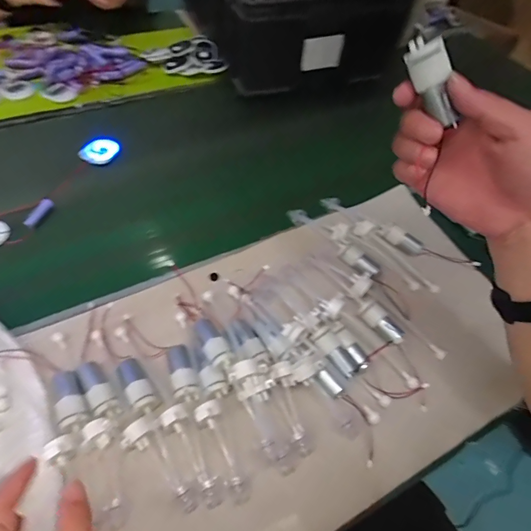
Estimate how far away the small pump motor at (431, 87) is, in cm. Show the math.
Endpoints: (418, 34), (448, 128)
Physical size: about 7.1 cm
Size in the image = sqrt((448 - 418)^2 + (128 - 34)^2) = 99 px
Focal length: about 390 px
Depth = focal length * physical size / size in the image = 390 * 7.1 / 99 = 28.0 cm
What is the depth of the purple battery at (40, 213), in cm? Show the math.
Endpoints: (51, 199), (26, 226)
Physical size: about 5.2 cm
Size in the image = sqrt((51 - 26)^2 + (226 - 199)^2) = 37 px
Depth = focal length * physical size / size in the image = 390 * 5.2 / 37 = 54.8 cm
